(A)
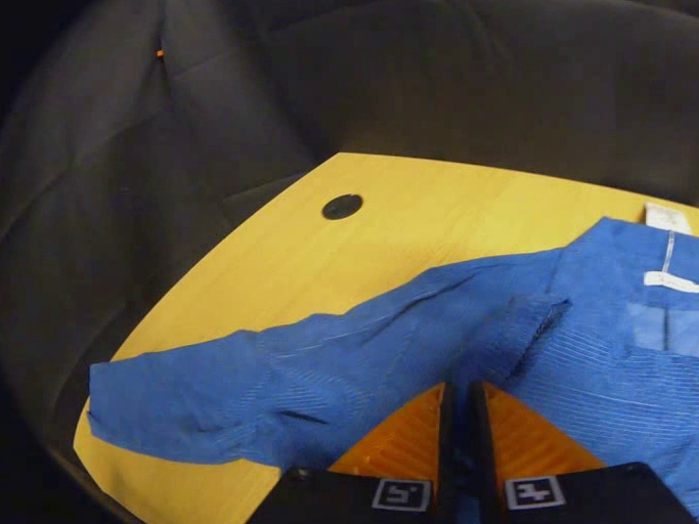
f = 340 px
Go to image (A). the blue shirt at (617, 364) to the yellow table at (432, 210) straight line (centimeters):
26.4
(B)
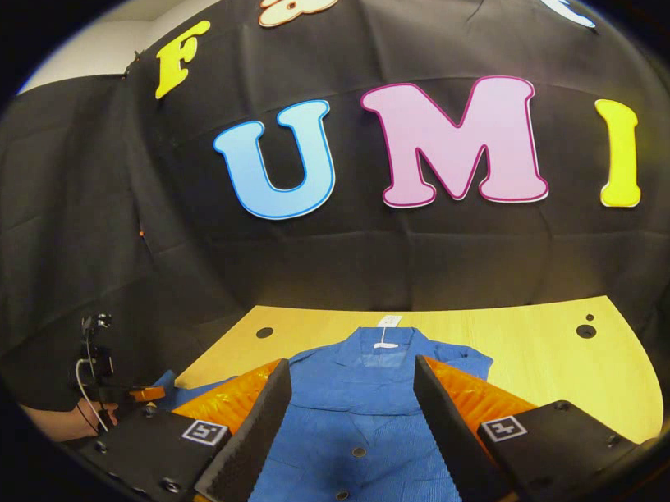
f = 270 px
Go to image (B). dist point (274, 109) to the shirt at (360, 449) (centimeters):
79.4
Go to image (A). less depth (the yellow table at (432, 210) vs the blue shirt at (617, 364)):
blue shirt
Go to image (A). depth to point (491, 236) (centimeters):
29.1
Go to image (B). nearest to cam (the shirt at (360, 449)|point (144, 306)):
shirt at (360, 449)
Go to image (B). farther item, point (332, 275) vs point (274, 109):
point (332, 275)
